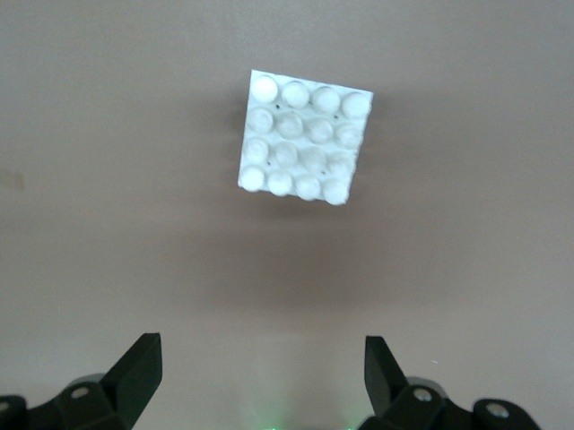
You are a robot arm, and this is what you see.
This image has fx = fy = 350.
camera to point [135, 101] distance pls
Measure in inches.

Its depth is about 14.5 inches.

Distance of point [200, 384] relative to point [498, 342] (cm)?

Approximately 45.8 centimeters.

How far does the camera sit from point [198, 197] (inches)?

Looks like 16.3 inches.

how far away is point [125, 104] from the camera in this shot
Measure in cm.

Its depth is about 37.1 centimeters.

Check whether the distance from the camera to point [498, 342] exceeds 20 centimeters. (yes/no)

Yes

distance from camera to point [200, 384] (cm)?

Somewhere near 54.5 centimeters.

